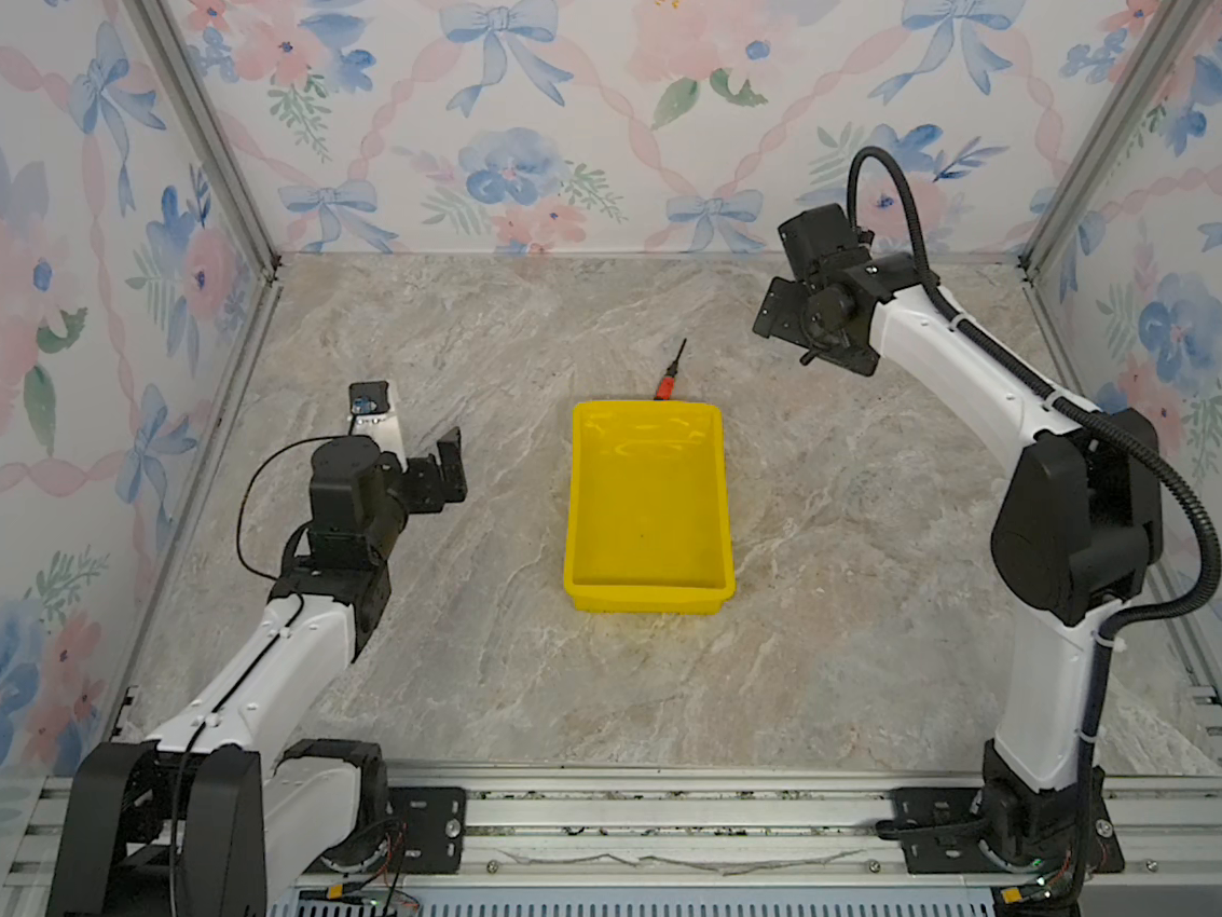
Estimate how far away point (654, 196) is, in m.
1.180
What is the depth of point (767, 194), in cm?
118.1
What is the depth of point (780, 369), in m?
1.102
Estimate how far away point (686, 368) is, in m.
1.100
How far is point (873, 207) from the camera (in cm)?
119.1
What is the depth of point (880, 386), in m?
1.082
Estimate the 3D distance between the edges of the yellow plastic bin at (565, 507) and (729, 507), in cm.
18.2
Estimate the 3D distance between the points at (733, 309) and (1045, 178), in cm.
47.8
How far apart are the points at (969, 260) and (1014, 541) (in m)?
0.798
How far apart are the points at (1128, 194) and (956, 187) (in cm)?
21.1
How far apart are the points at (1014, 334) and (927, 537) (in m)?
0.364
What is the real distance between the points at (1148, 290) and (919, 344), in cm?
58.8
